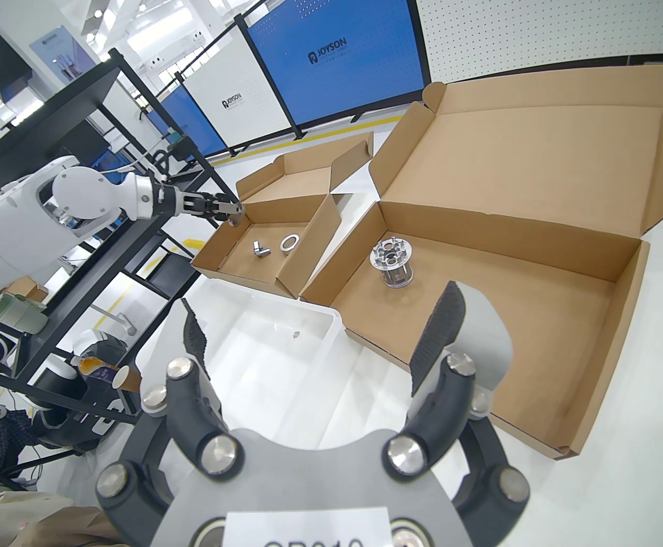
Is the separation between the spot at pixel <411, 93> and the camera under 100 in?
Yes.
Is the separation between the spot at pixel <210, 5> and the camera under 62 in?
No.
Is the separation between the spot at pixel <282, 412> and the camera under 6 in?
No.
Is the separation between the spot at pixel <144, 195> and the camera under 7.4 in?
No.
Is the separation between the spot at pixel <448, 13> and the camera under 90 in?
Yes.
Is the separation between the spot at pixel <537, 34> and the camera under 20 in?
No.
